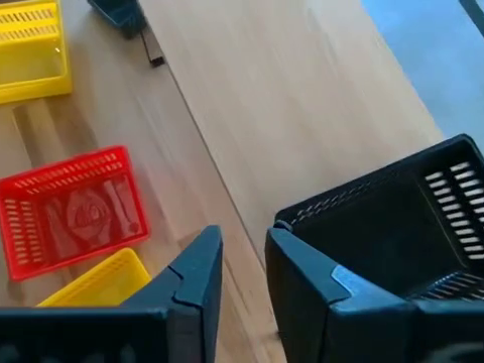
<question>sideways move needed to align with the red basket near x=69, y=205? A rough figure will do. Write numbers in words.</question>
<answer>nineteen centimetres left</answer>
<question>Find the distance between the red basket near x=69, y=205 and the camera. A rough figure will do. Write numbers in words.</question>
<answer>forty-one centimetres</answer>
